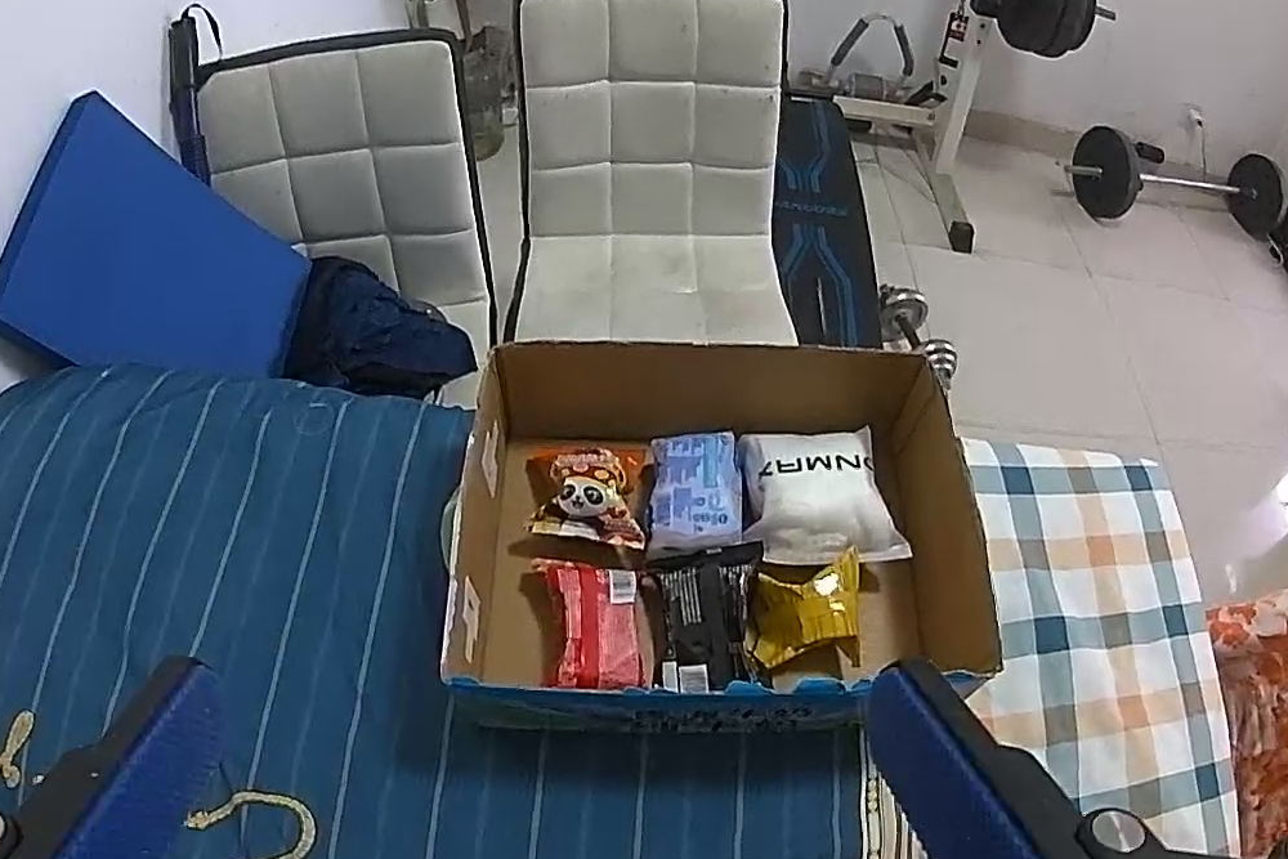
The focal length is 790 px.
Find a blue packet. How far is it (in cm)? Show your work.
Pixel: (696, 493)
Edges: (650, 494), (742, 489)
Size in pixels = sqrt((742 - 650)^2 + (494 - 489)^2) = 92 px
True size ≈ 6.5 cm
Distance = focal length * true size / size in pixels = 790 * 6.5 / 92 = 55.8 cm
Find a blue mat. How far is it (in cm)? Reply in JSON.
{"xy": [126, 251], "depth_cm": 77.5}
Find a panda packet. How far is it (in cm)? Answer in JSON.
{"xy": [586, 493], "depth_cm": 55.2}
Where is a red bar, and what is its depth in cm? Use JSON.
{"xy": [596, 640], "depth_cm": 50.2}
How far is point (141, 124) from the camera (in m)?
0.86
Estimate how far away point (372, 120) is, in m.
0.97
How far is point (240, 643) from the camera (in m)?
0.54
